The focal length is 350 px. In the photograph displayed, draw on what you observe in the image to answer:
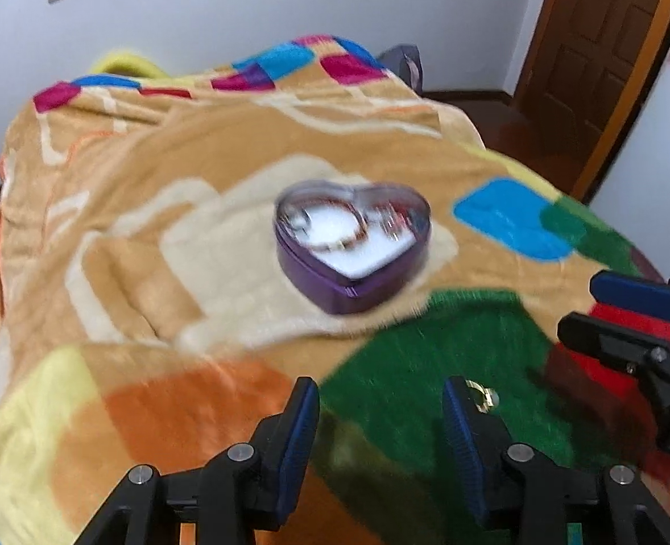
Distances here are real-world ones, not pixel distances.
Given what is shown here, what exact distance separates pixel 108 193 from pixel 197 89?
42.6 centimetres

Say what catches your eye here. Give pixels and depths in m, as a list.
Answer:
- wooden door (609, 40): 1.023 m
- purple heart-shaped tin (354, 251): 0.211 m
- blanket (143, 251): 0.226 m

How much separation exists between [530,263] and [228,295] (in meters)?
0.209

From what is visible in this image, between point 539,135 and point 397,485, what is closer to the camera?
point 397,485

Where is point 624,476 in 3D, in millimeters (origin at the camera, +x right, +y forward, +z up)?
(66, 49, -47)

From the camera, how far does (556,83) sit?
146.4 centimetres

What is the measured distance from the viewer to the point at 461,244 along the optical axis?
0.787 ft

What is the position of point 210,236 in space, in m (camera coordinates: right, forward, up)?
(-0.091, 0.244, 0.027)

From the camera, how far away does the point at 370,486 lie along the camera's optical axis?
0.128 m

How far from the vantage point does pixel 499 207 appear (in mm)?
270

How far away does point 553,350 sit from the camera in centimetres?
17.5

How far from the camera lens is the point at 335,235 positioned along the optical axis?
0.733 feet

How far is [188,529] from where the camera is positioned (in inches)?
3.81

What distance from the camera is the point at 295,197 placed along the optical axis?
0.237 meters

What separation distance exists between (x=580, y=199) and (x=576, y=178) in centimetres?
53.7

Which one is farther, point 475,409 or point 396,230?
point 396,230

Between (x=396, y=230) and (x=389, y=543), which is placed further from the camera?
(x=396, y=230)

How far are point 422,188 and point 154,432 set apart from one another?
259 mm
